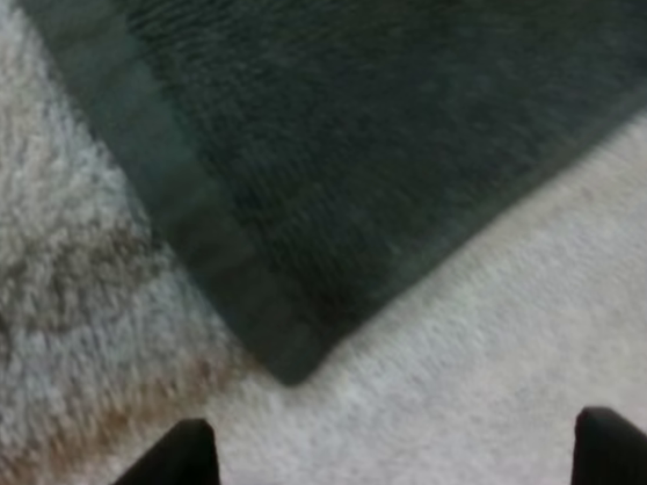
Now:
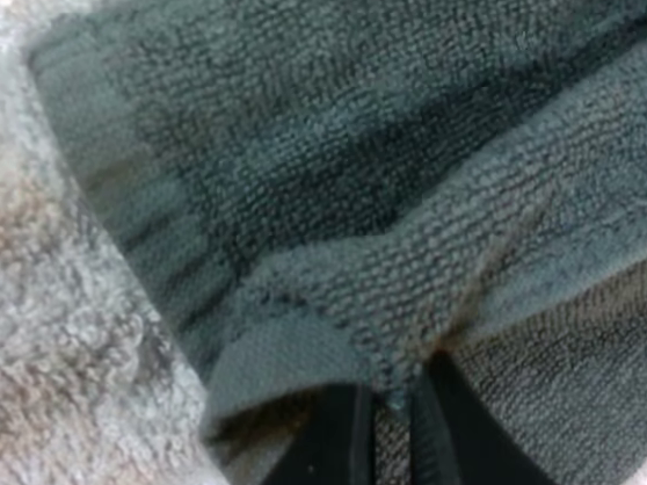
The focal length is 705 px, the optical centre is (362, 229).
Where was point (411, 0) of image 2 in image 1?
out of view
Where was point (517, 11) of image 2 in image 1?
out of view
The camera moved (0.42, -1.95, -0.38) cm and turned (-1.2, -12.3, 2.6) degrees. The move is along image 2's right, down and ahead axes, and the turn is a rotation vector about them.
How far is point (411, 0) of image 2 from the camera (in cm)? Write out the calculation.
In image 1: out of view, so can't triangulate
Estimated depth: about 10.5 cm
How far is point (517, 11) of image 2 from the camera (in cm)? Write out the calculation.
In image 1: out of view, so can't triangulate
Estimated depth: about 11.1 cm
